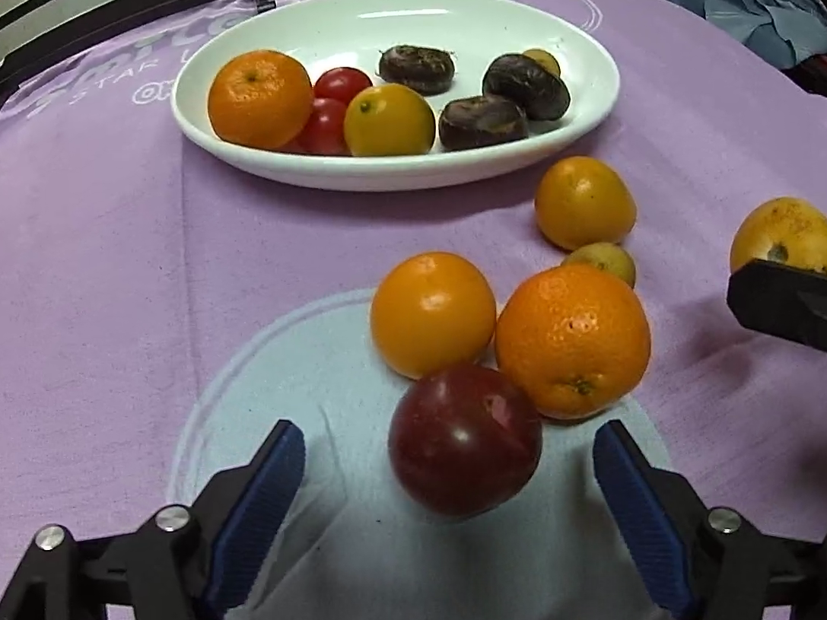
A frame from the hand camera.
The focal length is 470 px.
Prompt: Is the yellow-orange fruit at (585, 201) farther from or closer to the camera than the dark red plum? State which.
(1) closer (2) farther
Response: (2)

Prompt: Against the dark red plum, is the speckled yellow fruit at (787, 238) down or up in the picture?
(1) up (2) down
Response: (1)

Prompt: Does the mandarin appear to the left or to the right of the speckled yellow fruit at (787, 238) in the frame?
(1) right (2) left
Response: (2)

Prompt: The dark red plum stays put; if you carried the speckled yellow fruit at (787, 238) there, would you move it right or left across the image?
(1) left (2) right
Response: (1)

